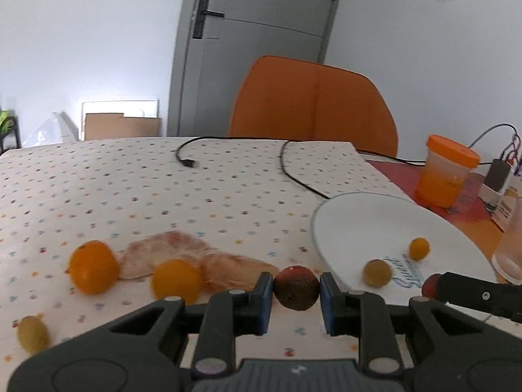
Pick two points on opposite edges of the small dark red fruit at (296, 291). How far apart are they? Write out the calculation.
Actual size ≈ 2.3 cm
Endpoints: (296, 265), (296, 310)
Size in the image = 310 - 265 = 45 px
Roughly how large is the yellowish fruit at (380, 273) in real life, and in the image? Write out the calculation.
Actual size ≈ 2.7 cm
Endpoints: (362, 273), (392, 273)
Size in the image = 392 - 362 = 30 px
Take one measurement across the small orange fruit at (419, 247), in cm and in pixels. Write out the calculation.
Actual size ≈ 2.8 cm
Endpoints: (409, 258), (427, 240)
Size in the image = √((427 - 409)² + (258 - 240)²) = 25 px
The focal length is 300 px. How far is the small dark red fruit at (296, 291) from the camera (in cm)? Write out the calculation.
Depth = focal length · actual size / size in the image = 300 · 2.3 / 45 = 15.3 cm
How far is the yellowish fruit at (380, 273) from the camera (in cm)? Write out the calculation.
Depth = focal length · actual size / size in the image = 300 · 2.7 / 30 = 27.0 cm
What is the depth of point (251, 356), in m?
0.18
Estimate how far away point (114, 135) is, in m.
1.34
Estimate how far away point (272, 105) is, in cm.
67.8
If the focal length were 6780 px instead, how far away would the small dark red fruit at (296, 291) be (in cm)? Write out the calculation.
Depth = focal length · actual size / size in the image = 6780 · 2.3 / 45 = 346.5 cm
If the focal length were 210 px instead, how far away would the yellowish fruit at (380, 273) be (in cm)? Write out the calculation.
Depth = focal length · actual size / size in the image = 210 · 2.7 / 30 = 18.9 cm
